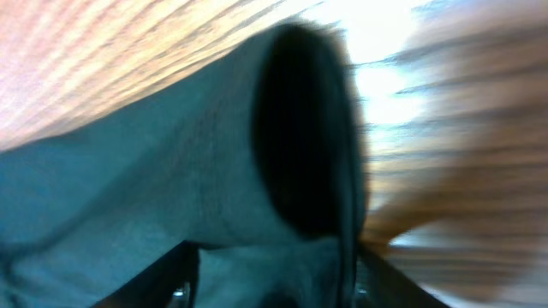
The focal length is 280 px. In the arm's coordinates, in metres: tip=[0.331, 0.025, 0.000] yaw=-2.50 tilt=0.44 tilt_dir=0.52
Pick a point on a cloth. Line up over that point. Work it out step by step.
Cloth: at (223, 162)
Spot straight below the gripper: (280, 241)
Gap right in the image ~ -0.024 m
Gap up in the image ~ 0.026 m
Image right, in the arm's axes = (cos(yaw), sin(yaw)) = (cos(-2.50), sin(-2.50)) = (-0.801, -0.598)
Image up, in the arm's axes = (-sin(yaw), cos(yaw)) = (0.598, -0.801)
Move = gap right * image right + gap up * image up = -0.024 * (-0.801, -0.598) + 0.026 * (0.598, -0.801) = (0.035, -0.006) m
Target = tip + move = (0.331, 0.025) + (0.035, -0.006) = (0.366, 0.019) m
Length of the move = sqrt(0.035**2 + (-0.006)**2) = 0.036 m
Already lined up (within 0.02 m)? 0.036 >= 0.02, so no
